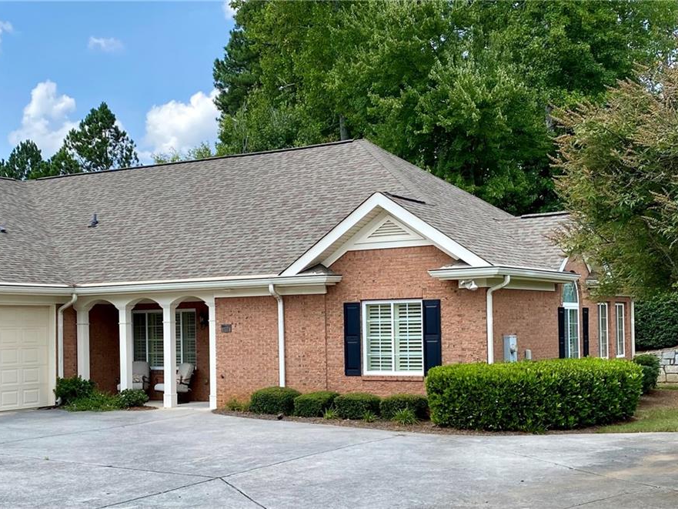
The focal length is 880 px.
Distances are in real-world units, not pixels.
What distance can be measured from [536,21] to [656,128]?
91.7 feet

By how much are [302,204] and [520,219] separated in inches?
221

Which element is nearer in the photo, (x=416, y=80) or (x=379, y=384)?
(x=379, y=384)

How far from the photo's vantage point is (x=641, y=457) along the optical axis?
485 inches

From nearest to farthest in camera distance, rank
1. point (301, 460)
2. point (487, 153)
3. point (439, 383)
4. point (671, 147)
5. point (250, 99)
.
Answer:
point (671, 147) → point (301, 460) → point (439, 383) → point (487, 153) → point (250, 99)

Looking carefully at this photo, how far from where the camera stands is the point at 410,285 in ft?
58.4

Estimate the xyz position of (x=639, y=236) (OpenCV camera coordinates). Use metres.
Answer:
(3.89, -0.23, 11.43)

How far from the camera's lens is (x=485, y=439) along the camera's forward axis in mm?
14538

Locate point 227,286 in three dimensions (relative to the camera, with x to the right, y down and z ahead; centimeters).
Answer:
(-242, 68, 1897)

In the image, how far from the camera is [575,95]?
33.4 meters

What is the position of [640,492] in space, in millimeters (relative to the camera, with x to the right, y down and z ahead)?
(3388, 2671, 9907)

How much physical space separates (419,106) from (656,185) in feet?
74.4

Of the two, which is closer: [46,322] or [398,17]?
[46,322]

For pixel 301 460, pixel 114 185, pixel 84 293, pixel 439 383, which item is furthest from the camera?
pixel 114 185

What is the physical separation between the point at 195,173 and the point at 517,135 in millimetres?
14168

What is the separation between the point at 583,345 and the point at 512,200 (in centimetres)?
1330

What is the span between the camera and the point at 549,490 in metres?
10.1

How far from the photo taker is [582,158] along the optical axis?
11.5m

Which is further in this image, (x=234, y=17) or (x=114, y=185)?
(x=234, y=17)

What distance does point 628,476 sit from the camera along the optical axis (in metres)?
10.9

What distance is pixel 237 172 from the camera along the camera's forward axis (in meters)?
24.2

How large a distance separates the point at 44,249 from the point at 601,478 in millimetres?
16407

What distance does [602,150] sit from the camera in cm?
1107
